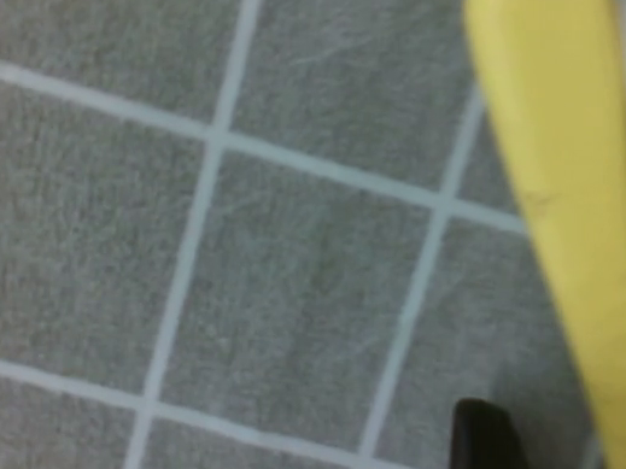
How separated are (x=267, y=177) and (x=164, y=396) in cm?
4.2

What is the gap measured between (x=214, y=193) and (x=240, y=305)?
2.0cm

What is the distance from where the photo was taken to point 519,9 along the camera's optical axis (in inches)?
4.11

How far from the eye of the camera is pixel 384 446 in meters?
0.129

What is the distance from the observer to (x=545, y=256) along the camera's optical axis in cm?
11.5

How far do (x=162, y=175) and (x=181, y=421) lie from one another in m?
0.043

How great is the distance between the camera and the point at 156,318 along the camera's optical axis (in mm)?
122

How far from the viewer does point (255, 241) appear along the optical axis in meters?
0.120

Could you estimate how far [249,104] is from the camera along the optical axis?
0.380 feet

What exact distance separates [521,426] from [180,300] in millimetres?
64

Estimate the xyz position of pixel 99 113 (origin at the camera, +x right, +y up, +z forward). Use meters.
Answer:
(-0.034, 0.019, 0.115)

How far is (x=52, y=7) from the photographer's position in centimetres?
11.2

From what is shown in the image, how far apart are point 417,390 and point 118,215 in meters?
0.059

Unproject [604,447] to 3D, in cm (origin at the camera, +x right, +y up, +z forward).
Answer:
(4.9, -3.6, 12.3)

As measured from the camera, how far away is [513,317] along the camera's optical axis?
0.408ft

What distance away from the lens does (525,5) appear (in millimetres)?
104

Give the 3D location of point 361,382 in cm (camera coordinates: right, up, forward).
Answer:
(0.8, -2.6, 12.6)

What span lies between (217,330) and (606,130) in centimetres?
6.9
